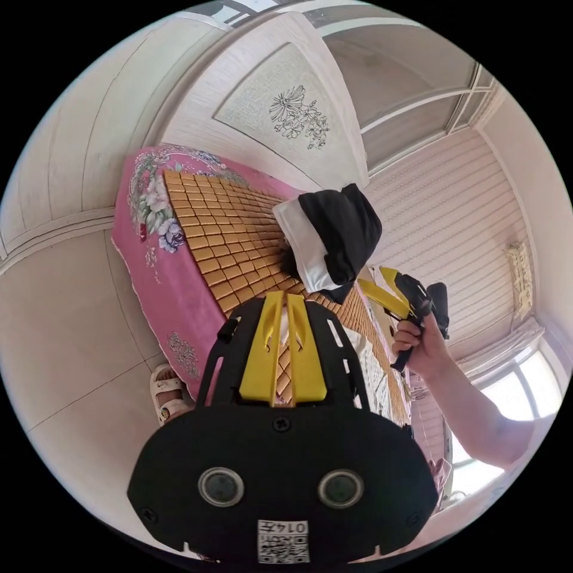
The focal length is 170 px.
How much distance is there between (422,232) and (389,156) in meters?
1.035

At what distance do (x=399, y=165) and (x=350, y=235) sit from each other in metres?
2.162

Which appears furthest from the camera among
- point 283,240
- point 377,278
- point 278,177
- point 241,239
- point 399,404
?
point 377,278

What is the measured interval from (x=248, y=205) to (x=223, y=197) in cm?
9.7

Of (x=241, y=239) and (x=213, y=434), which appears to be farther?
(x=241, y=239)

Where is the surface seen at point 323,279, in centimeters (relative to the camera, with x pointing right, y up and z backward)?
(8.8, 3.2, -42.8)

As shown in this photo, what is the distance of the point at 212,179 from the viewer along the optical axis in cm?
38.1

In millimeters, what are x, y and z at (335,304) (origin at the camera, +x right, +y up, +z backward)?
(190, -52, -681)

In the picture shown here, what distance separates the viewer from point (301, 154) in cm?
69.9

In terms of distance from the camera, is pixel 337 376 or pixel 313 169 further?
pixel 313 169

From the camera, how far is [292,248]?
1.382ft

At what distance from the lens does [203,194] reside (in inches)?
13.24

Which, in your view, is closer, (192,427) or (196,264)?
(192,427)

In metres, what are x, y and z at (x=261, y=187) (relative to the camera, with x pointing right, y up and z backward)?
(-0.116, 0.428, -0.607)

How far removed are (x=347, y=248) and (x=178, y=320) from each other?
1.256 ft

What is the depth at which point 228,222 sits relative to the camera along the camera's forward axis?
366mm

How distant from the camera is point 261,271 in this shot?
39.1 centimetres

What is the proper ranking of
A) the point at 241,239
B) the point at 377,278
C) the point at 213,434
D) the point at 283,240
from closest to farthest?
the point at 213,434 < the point at 241,239 < the point at 283,240 < the point at 377,278

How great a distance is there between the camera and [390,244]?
191.4 centimetres

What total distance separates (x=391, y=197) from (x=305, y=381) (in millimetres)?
2398

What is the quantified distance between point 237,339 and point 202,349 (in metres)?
0.226

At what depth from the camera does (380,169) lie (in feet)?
5.236

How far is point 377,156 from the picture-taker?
56.14 inches
